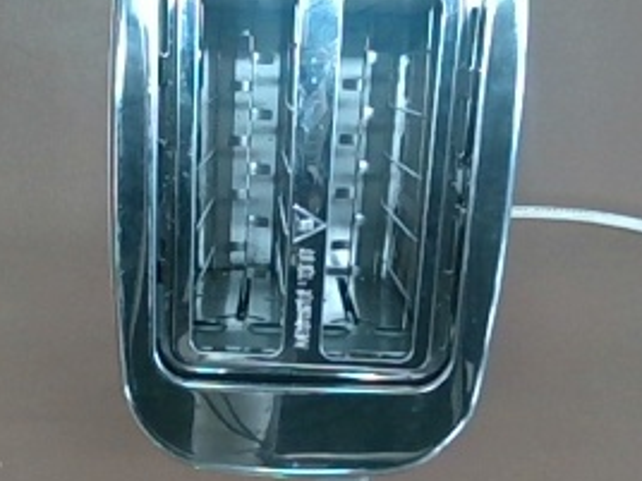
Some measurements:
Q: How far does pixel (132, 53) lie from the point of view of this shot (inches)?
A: 13.8in.
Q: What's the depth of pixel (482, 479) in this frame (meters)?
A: 0.576m.
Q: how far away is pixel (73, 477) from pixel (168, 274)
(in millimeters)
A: 256mm.
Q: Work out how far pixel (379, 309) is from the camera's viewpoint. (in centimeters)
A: 39.6cm.
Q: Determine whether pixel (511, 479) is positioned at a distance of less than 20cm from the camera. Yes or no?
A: No.
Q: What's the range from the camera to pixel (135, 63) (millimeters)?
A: 351mm.
